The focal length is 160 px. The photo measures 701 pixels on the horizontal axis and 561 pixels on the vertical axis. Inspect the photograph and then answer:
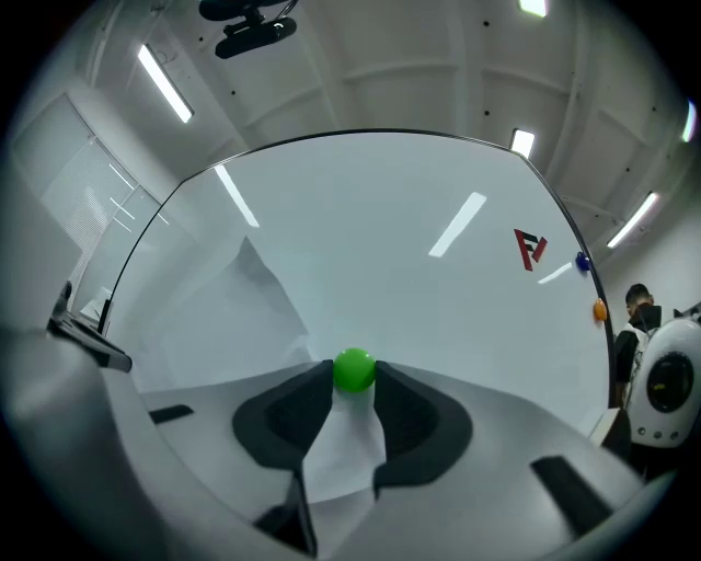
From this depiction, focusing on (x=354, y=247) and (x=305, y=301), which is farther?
(x=354, y=247)

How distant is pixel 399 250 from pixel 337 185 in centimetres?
13.9

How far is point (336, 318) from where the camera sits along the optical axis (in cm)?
13.0

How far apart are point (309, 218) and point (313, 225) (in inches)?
0.58

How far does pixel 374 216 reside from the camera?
0.179 metres

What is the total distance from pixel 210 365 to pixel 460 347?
232 mm

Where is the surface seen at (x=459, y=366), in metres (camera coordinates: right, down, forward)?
(0.080, 0.065, 0.103)

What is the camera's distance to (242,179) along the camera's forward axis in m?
0.293

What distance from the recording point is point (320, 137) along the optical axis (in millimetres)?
338

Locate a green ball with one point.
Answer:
(354, 368)

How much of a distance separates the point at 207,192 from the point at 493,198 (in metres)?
0.589

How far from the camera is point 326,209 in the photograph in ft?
0.638

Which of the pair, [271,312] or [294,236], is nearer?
[271,312]

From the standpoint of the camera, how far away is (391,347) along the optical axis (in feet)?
0.383

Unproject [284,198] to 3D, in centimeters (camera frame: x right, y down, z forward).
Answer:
(-10.1, -12.0, 22.1)

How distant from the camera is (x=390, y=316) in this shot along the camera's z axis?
0.128 m

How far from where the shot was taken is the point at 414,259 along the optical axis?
148 millimetres

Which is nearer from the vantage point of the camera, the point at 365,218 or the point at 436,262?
the point at 436,262
